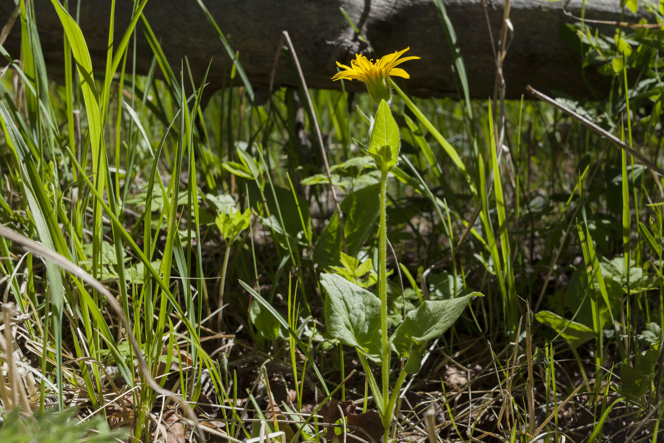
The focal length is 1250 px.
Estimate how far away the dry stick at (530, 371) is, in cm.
80.1
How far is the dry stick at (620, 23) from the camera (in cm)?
96.2
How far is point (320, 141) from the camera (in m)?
0.940
